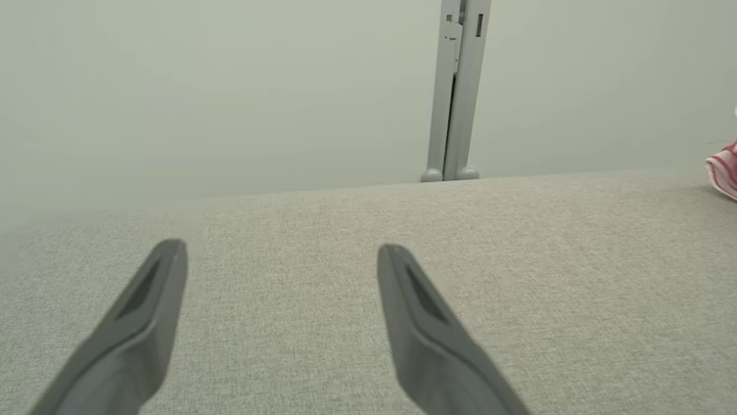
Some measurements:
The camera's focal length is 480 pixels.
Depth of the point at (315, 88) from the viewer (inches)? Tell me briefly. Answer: In camera coordinates, the point at (315, 88) has a depth of 31.9 inches.
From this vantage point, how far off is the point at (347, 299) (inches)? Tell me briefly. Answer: The distance between the lens and the point at (347, 299) is 13.0 inches.
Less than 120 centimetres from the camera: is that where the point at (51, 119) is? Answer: Yes
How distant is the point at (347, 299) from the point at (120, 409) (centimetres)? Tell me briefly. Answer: As the crow flies, the point at (120, 409) to the point at (347, 299) is 27.0 centimetres.
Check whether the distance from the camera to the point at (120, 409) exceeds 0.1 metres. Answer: No
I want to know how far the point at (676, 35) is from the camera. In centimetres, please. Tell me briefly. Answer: Measured from the camera, the point at (676, 35) is 90.3 centimetres away.
